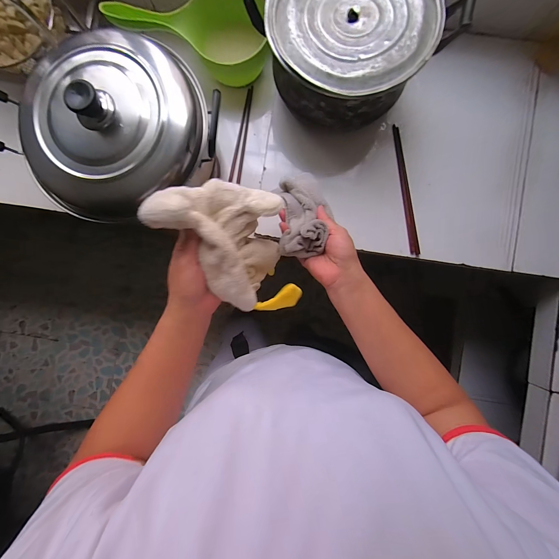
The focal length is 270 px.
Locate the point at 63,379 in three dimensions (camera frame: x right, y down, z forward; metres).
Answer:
(-1.091, 0.503, 1.354)

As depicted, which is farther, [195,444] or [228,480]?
[195,444]

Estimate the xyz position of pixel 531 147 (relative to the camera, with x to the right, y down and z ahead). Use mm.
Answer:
(465, -245, 495)

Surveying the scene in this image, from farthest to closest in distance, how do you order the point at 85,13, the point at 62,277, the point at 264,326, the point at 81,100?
the point at 62,277 → the point at 264,326 → the point at 85,13 → the point at 81,100

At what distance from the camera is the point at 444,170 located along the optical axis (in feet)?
2.156

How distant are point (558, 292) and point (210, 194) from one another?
0.678m

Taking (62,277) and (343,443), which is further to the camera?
(62,277)

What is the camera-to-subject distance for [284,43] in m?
0.382

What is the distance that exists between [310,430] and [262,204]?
0.230 meters

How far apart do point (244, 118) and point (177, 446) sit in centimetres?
59.0

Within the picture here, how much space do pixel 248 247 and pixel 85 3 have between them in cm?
61.3

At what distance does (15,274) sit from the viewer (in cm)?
142.3

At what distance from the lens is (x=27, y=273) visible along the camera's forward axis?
56.60 inches

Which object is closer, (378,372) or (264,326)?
(378,372)

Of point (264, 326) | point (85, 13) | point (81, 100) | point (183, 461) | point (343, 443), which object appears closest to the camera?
point (183, 461)

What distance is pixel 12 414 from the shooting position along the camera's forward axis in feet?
4.427

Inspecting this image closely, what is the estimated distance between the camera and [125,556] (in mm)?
136

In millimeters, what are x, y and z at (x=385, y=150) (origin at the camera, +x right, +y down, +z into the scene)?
(210, -256, 533)

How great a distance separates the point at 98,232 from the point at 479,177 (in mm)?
1717

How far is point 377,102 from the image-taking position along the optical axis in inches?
16.44

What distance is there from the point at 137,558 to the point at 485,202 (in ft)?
2.390

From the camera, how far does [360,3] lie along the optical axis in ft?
1.269

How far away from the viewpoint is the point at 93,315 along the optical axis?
1336 millimetres
